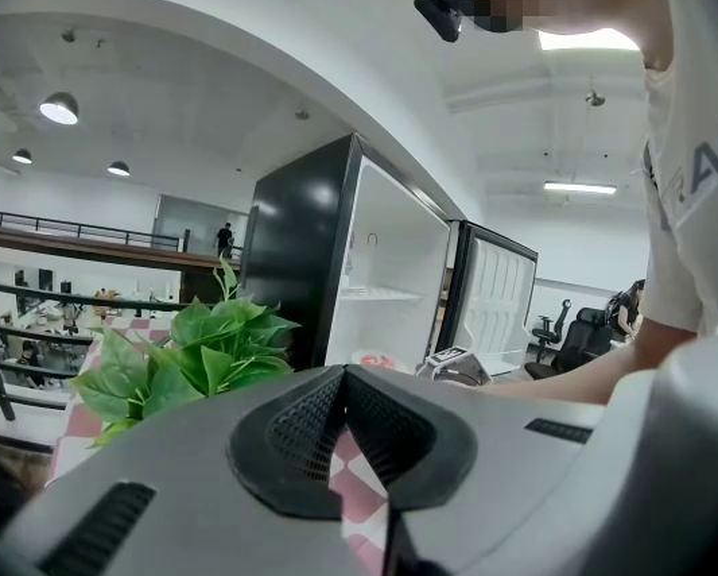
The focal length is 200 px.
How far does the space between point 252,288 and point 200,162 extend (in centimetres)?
497.5

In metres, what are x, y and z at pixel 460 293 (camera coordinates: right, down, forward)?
(0.263, 0.017, 0.509)

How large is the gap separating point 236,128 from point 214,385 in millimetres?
3936

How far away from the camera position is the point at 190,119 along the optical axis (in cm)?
193.7

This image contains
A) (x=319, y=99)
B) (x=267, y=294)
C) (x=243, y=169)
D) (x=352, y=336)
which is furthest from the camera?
(x=243, y=169)

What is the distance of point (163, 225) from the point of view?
126.38 inches

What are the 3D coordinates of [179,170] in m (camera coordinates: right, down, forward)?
(-3.722, -2.382, 2.909)

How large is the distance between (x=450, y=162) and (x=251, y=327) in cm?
297.6

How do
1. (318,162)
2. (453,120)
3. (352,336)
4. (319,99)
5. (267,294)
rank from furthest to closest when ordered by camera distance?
(453,120) → (319,99) → (352,336) → (267,294) → (318,162)

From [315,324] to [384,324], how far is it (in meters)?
0.407

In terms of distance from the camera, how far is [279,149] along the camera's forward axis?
10.098 ft

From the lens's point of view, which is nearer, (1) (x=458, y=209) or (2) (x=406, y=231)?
(2) (x=406, y=231)

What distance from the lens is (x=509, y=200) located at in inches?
142.94

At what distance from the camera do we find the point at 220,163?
3458 millimetres

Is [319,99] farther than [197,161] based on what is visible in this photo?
No

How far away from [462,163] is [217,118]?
12.654 feet

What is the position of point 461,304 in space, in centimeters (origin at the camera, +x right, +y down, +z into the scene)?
(27.1, 4.6, 51.7)

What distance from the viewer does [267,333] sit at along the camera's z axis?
0.780 ft

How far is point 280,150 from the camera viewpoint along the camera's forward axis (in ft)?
10.239

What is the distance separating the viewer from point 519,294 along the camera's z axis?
0.619m

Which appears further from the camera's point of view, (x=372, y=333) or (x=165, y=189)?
(x=165, y=189)

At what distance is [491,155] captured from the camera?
9.253 feet

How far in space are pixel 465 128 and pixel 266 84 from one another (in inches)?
112.01
